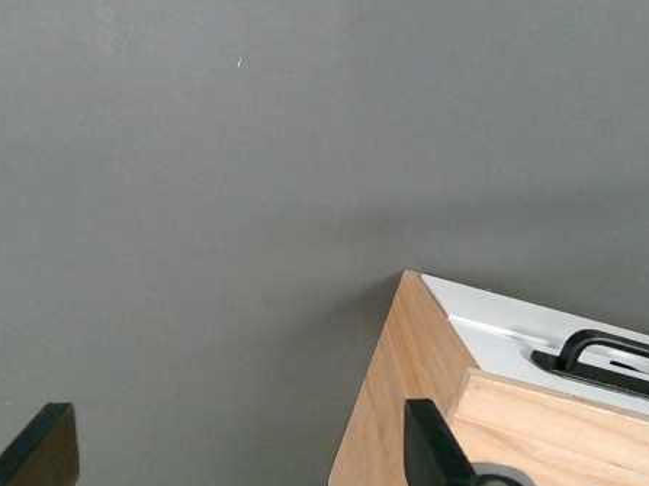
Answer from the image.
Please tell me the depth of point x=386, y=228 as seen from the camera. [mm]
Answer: Point x=386, y=228 is at a depth of 553 millimeters.
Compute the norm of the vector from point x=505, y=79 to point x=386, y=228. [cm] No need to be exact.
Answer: The real-world distance between point x=505, y=79 and point x=386, y=228 is approximately 17 centimeters.
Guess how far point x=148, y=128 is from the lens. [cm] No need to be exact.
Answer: The z-distance from the camera to point x=148, y=128 is 51 centimeters.
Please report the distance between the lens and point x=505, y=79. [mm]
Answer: Along the camera's viewing axis, point x=505, y=79 is 521 millimeters out.
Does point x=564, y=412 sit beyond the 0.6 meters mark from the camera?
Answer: nope
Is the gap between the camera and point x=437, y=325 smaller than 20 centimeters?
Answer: nope
